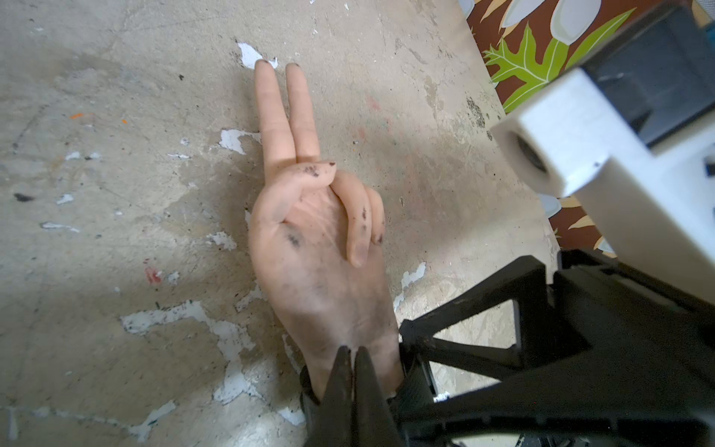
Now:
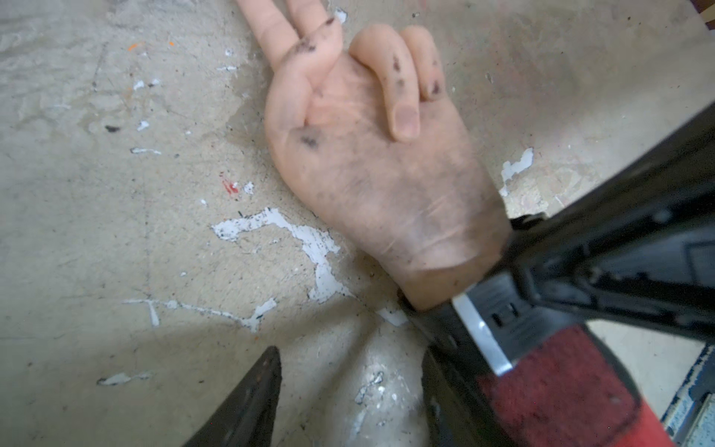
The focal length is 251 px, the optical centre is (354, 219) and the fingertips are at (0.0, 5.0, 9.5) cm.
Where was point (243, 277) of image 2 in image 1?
[144, 376]
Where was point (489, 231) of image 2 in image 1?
[388, 350]
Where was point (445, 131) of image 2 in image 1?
[377, 268]
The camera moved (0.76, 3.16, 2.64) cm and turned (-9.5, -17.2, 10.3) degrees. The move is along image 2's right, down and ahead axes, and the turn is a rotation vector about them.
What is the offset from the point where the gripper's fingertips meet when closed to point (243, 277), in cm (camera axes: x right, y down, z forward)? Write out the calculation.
Same point in image 1: (144, 376)
Lens distortion: small, but non-square pixels can throw off triangulation
Depth by eye ≈ 11.6 cm
Right of the camera ≈ -5.1 cm
Down from the camera ≈ 2.5 cm
Offset = (right, down, depth) − fingertips = (-5.1, 2.5, 11.6) − (0.0, 5.0, 9.5) = (-5.1, -2.5, 2.1) cm
Between the fingers? no
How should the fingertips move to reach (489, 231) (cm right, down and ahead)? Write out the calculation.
Same point in image 1: (388, 350)
Lens distortion: small, but non-square pixels can throw off triangulation
Depth by eye ≈ 9.2 cm
Right of the camera = (x − centre x) × depth / focal length = (489 − 354) × 9.2 / 251 = 4.9 cm
Down from the camera = (y − centre y) × depth / focal length = (231 − 219) × 9.2 / 251 = 0.4 cm
Offset = (right, down, depth) − fingertips = (4.9, 0.4, 9.2) − (0.0, 5.0, 9.5) = (4.9, -4.6, -0.3) cm
Between the fingers? no
